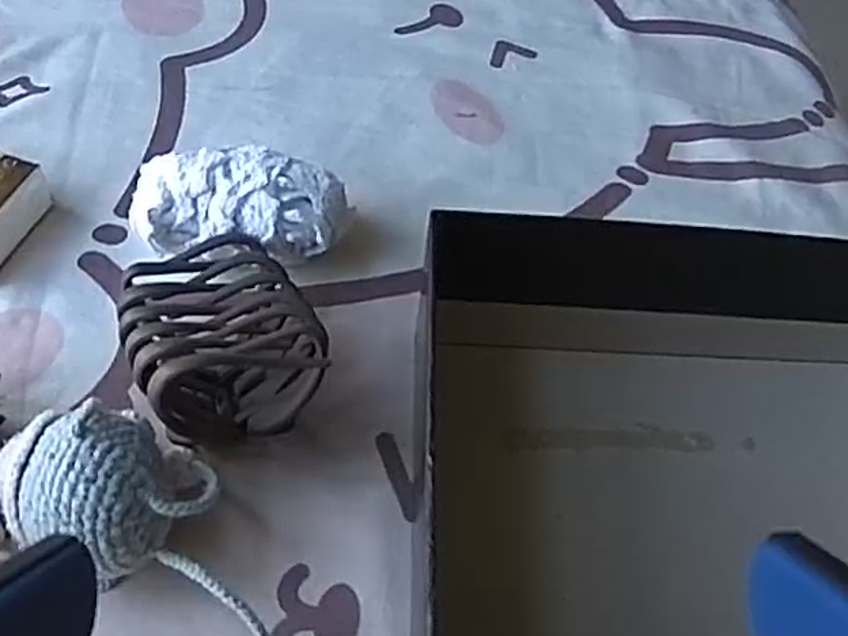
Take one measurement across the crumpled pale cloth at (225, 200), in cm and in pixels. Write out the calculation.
Physical size ≈ 8.2 cm
Opposite edges: (133, 196), (349, 206)
Size in pixels = sqrt((349 - 133)^2 + (206 - 196)^2) = 216 px
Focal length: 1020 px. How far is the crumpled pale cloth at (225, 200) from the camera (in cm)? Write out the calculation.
Depth = focal length * physical size / size in pixels = 1020 * 8.2 / 216 = 38.7 cm
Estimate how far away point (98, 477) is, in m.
0.279
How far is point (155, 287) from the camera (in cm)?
33.5
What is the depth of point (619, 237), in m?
0.333
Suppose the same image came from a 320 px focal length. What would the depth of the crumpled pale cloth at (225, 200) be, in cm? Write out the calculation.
Depth = focal length * physical size / size in pixels = 320 * 8.2 / 216 = 12.1 cm
